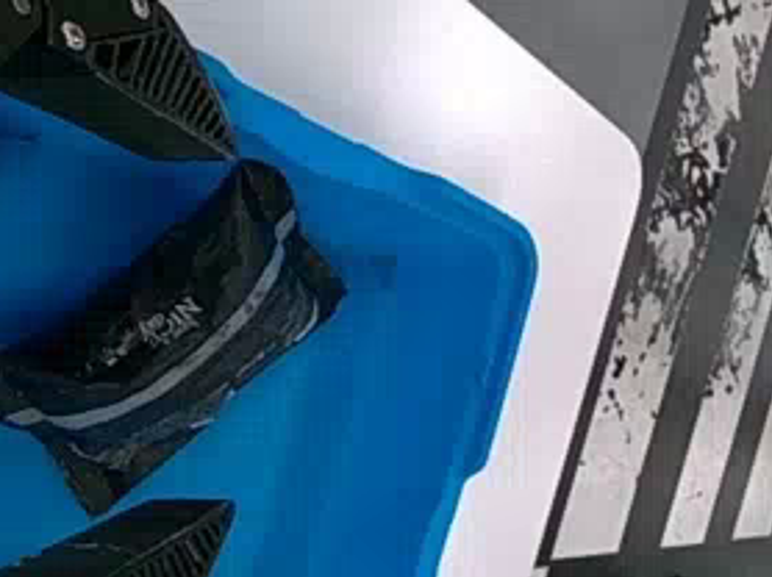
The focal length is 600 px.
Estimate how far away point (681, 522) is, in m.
2.440
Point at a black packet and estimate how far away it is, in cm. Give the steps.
Location: (115, 384)
Edge pixels: (28, 428), (312, 250)
Span in pixels = sqrt((312 - 28)^2 + (428 - 250)^2) = 335 px
Physical span ≈ 12.1 cm
Depth = focal length * physical span / span in pixels = 600 * 12.1 / 335 = 21.7 cm
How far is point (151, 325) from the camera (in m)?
0.207
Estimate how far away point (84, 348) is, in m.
0.208
